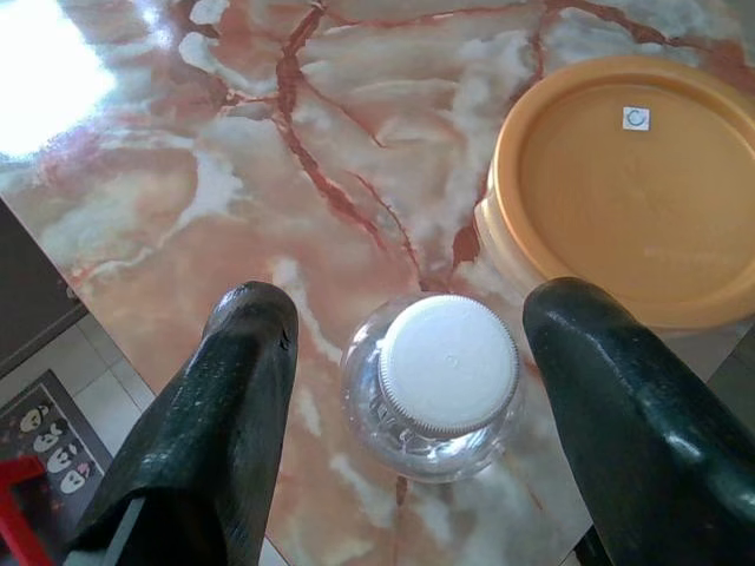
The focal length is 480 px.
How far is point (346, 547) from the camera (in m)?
0.211
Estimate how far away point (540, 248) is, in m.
0.195
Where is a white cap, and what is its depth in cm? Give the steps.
Pixel: (450, 366)
Edges: (398, 316), (497, 414)
Size in pixels = sqrt((497 - 398)**2 + (414 - 316)**2) = 139 px
Physical size ~ 2.8 cm
Distance from the camera = focal length * physical size / size in pixels = 480 * 2.8 / 139 = 9.7 cm
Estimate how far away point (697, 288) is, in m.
0.192
